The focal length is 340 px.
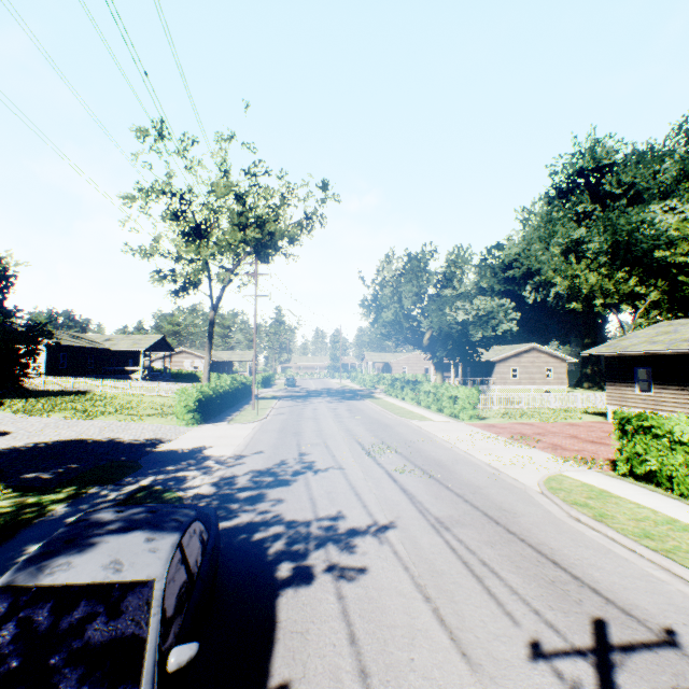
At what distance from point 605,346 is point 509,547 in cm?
2153

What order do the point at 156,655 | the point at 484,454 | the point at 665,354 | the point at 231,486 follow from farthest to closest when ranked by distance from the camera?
1. the point at 665,354
2. the point at 484,454
3. the point at 231,486
4. the point at 156,655

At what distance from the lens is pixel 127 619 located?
2.88m

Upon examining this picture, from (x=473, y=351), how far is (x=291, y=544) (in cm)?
2650

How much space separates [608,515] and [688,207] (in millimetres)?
51686

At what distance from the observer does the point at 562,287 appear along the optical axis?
51.2m

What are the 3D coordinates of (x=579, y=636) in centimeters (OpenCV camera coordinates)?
(307, 381, 449)

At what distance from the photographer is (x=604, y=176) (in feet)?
178

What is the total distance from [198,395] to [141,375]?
105 feet

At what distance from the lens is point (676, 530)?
7.25m

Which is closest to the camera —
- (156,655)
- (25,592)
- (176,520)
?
(156,655)

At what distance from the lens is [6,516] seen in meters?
7.78

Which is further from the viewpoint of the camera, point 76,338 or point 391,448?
point 76,338

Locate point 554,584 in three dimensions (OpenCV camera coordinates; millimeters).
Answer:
(3417, 3889, 5594)

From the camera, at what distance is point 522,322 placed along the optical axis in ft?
223

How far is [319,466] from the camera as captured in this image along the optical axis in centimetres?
1196

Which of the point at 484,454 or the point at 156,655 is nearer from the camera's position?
the point at 156,655

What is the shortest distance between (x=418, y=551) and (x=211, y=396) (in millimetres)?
18445

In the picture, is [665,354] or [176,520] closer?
[176,520]

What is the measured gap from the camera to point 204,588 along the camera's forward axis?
400 centimetres

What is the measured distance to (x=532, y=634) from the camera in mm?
4527

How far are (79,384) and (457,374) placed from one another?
50602 mm

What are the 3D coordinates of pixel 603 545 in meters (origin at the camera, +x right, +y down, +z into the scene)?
(5.15, 3.99, 6.85)
